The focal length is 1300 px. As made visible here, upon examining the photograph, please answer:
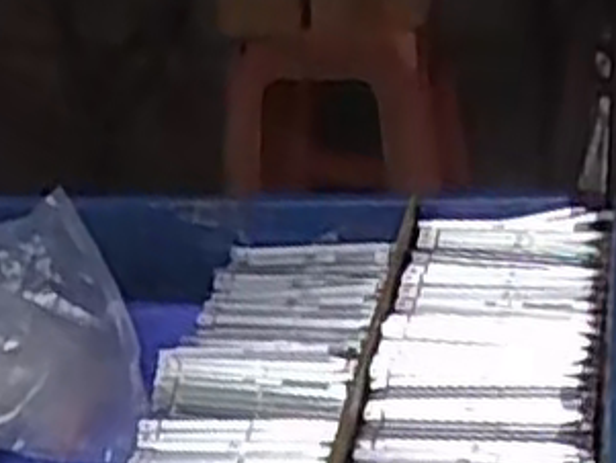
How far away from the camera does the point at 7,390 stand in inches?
24.55

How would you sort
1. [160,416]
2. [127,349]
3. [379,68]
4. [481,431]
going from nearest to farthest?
1. [481,431]
2. [160,416]
3. [127,349]
4. [379,68]

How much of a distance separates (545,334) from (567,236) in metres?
0.099

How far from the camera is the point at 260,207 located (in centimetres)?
70.8

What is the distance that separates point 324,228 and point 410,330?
13.2 cm

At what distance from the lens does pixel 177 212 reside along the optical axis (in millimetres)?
716

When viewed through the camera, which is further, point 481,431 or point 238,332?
point 238,332

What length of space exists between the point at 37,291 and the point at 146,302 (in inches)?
3.77

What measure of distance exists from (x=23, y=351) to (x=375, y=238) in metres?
0.193

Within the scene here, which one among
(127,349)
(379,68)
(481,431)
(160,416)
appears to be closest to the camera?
(481,431)

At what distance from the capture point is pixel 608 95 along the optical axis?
6.619 ft

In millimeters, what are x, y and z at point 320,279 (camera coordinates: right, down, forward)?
(6, 25, 678)

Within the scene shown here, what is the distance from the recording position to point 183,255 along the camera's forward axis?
28.72 inches

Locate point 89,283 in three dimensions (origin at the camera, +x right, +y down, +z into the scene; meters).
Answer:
(-0.114, 0.027, 0.675)

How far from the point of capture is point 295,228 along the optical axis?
2.313ft

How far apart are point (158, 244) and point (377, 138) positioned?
1.132 metres

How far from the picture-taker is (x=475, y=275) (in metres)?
0.628

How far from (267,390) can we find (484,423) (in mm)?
105

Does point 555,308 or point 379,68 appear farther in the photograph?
point 379,68

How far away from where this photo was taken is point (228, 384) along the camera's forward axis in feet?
1.945

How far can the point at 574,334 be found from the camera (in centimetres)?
56.7

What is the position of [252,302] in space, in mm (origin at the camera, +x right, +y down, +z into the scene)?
(-28, 36, 667)
